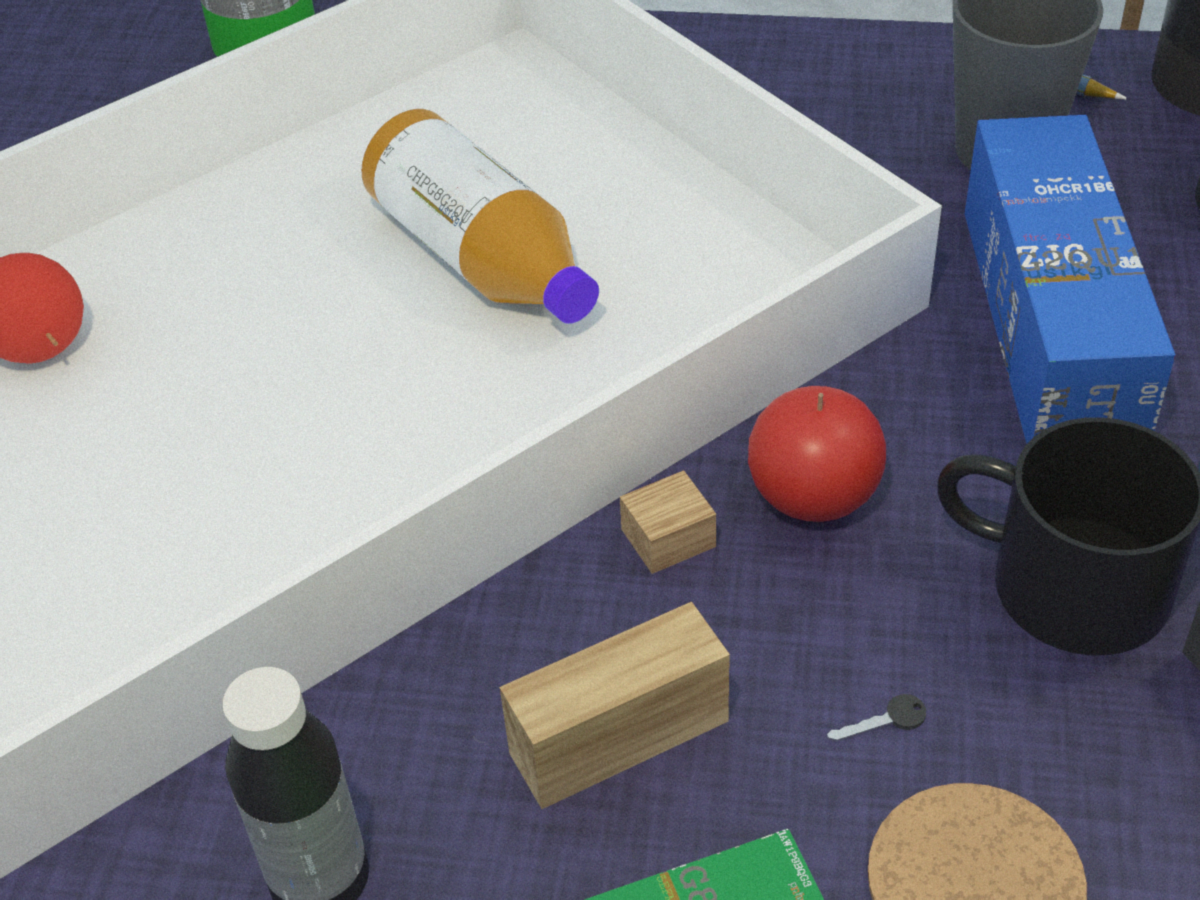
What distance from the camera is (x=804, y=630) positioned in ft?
2.773

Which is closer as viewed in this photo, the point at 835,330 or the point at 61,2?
the point at 835,330

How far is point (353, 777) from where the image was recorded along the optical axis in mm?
798

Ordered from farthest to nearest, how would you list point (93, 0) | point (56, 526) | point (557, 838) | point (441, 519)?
point (93, 0)
point (56, 526)
point (441, 519)
point (557, 838)

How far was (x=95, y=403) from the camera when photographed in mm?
973

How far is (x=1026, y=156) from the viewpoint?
38.57 inches

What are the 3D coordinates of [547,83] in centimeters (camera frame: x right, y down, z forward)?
(-3.6, -25.0, 116.8)

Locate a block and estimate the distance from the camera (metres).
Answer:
[616,704], 0.756 metres

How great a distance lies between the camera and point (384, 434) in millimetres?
946

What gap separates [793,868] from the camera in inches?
28.90

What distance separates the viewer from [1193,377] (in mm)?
953

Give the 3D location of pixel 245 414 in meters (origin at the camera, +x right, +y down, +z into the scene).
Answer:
(-0.199, -0.020, 0.961)

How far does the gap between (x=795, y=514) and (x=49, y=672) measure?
0.379 meters

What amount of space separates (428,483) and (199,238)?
0.265 metres

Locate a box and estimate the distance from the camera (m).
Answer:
(1063, 276), 0.908 m

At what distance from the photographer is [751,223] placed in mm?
1056

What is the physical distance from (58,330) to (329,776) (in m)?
0.397

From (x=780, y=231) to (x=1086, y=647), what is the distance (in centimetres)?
34.5

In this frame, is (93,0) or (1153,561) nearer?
(1153,561)
